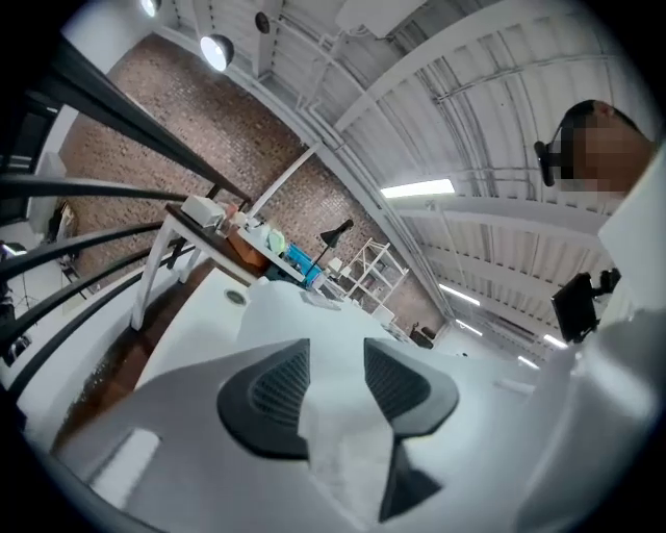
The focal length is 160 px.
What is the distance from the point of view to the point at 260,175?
7.693 feet

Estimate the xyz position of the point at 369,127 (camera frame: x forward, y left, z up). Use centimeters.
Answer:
(198.6, -49.8, 210.9)

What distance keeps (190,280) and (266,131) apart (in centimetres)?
265.5

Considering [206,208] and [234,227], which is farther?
[234,227]

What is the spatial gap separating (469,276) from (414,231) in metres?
1.861

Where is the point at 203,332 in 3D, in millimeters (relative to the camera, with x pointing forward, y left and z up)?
(209, 231, -121)

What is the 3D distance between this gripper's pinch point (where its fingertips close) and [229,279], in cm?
44.9

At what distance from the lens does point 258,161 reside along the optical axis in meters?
2.262

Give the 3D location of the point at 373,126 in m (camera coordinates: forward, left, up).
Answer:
(1.928, -0.534, 2.076)

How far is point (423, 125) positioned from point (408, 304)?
4.633 meters

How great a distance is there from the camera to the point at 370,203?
3.274 metres

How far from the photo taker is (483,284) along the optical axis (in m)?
3.122

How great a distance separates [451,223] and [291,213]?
2.965 metres

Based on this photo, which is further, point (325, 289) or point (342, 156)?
point (342, 156)

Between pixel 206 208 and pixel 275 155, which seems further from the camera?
pixel 275 155

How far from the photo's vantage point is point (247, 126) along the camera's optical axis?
1.987 meters

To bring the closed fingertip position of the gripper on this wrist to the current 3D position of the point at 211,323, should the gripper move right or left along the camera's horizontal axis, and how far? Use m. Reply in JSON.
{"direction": "left", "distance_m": 0.246}

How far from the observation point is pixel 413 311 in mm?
4929

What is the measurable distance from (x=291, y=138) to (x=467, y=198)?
305.0cm

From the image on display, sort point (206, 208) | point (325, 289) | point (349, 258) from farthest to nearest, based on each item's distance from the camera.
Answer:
point (349, 258)
point (325, 289)
point (206, 208)

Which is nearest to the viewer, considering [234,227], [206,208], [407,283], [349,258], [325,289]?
[206,208]

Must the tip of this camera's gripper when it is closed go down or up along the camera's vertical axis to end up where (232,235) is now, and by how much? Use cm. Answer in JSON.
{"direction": "up", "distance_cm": 18.8}

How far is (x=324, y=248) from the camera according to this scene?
124.10 inches

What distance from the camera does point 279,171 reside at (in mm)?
2448

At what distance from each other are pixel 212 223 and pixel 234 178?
2.261 m

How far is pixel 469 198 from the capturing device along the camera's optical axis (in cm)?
177.0

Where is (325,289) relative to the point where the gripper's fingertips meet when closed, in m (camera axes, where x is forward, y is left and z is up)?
(1.131, 0.109, -0.165)
